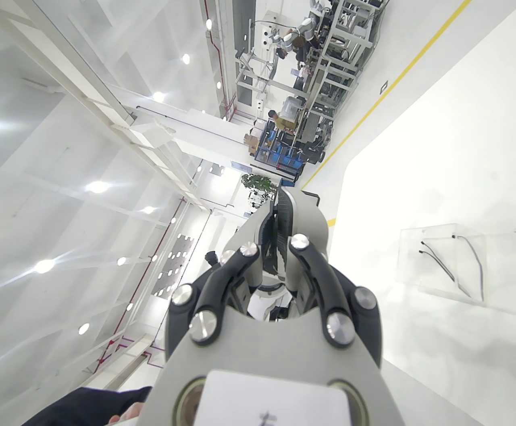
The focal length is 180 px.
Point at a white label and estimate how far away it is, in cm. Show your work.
Location: (234, 398)
Edge pixels: (201, 398), (346, 398)
Span in the image = 346 − 201 = 145 px
Real span ≈ 3.8 cm
Distance = focal length × real span ÷ span in the image = 180 × 3.8 ÷ 145 = 4.7 cm
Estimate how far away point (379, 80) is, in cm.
246.6
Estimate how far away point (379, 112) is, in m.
2.173
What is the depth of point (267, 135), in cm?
530.8
